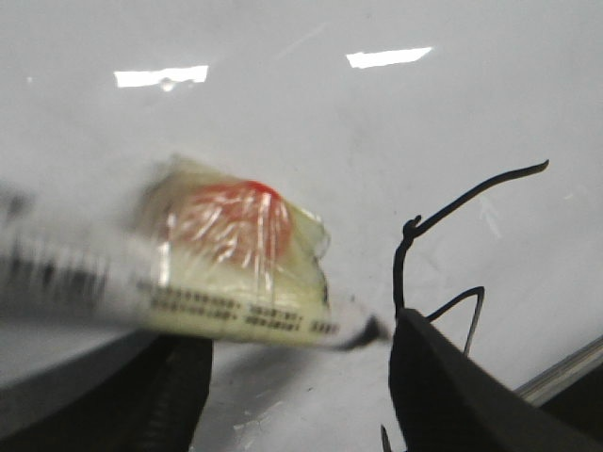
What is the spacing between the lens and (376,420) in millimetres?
187

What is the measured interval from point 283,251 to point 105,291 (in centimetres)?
3.9

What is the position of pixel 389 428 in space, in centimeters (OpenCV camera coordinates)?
(3.6, 9.2, 19.5)

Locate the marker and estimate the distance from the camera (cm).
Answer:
(236, 293), 9.3 cm

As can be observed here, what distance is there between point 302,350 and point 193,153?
7.7 centimetres

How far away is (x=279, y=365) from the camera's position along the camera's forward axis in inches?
5.75

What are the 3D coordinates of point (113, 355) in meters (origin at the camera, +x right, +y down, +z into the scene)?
(-0.046, 0.036, 0.115)

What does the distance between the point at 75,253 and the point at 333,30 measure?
7.6 cm

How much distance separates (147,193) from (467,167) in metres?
0.105

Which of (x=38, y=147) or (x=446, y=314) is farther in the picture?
(x=446, y=314)

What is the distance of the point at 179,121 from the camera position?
0.329 feet

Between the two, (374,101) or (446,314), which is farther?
(446,314)

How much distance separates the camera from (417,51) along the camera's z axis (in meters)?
0.126

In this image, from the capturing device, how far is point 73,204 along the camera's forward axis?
0.313ft

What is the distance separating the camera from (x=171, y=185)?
101 mm

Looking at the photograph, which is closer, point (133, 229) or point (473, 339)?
point (133, 229)

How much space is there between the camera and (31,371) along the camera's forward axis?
0.106 metres

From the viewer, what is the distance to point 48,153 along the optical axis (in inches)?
3.53
